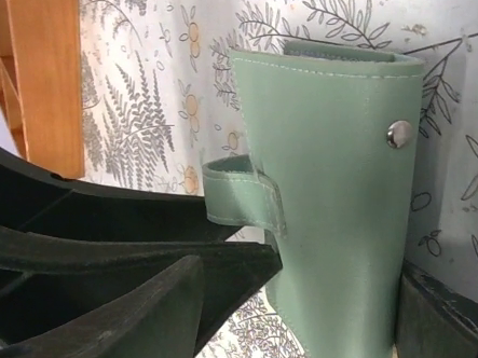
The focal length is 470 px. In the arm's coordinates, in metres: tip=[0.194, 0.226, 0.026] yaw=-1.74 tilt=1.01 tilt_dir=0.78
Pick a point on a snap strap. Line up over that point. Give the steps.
Snap strap: at (241, 190)
Spot straight below the gripper: (303, 265)
Offset right in the image: about -0.031 m
Offset up in the image: about 0.018 m
Image right, in the arm's axes = (cos(yaw), sin(yaw)) = (cos(-1.74), sin(-1.74)) = (-0.168, -0.986)
Image up, in the arm's axes = (-sin(yaw), cos(yaw)) = (0.986, -0.168)
Move = offset right * image right + offset up * image up = -0.031 * (-0.168, -0.986) + 0.018 * (0.986, -0.168) = (0.023, 0.028) m
New position = tip + move = (0.194, 0.226) + (0.023, 0.028) = (0.217, 0.254) m
Length of the move = sqrt(0.023^2 + 0.028^2) = 0.036 m
Lined up before the move (within 0.02 m)? 0.036 >= 0.02, so no
